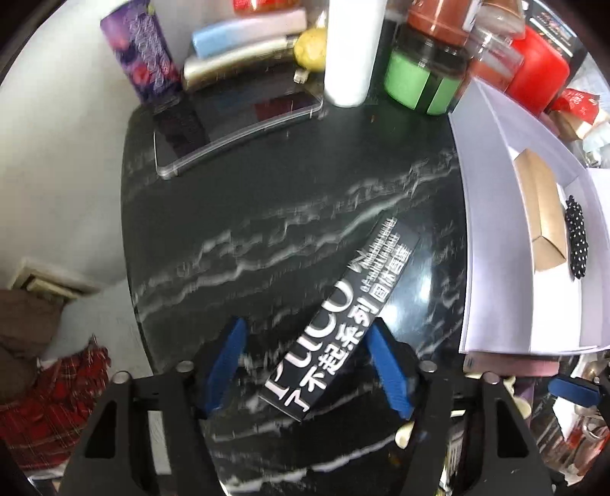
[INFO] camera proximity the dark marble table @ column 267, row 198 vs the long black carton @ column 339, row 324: the long black carton
